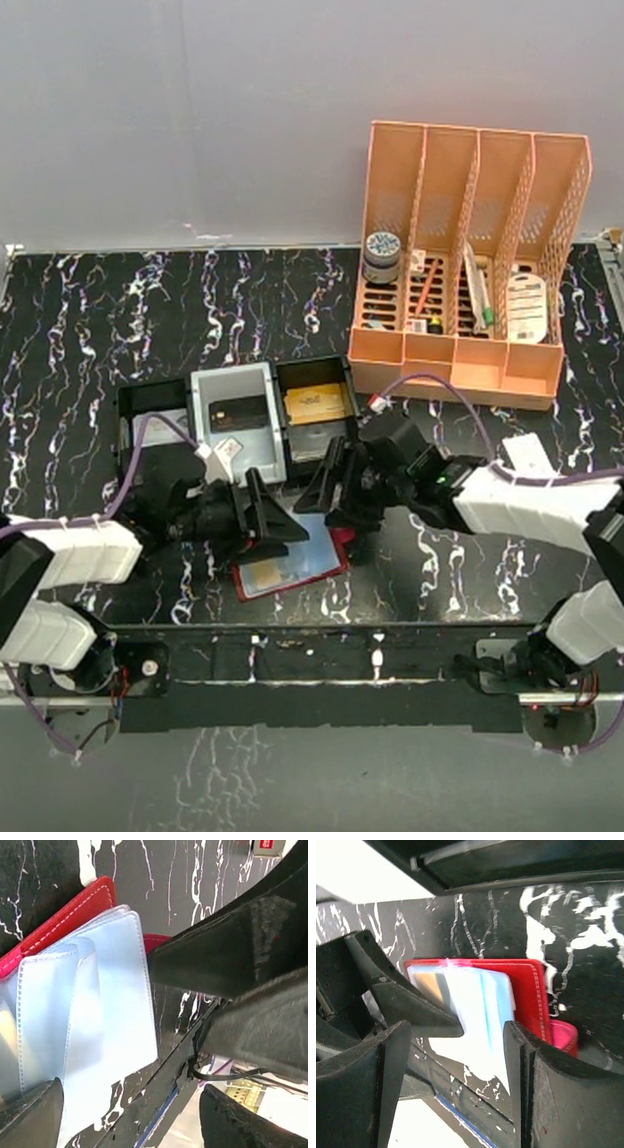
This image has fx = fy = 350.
Prompt: Would the floppy card holder at pixel <73, 907> remain out ahead of the end effector after it moves 2 centimetres forward? Return a boolean.
Response: True

Prompt: Which direction and how far sideways to align the fingertips with the floppy card holder at pixel <73, 907>? Say it as you would aloud.
Response: Left by two centimetres.

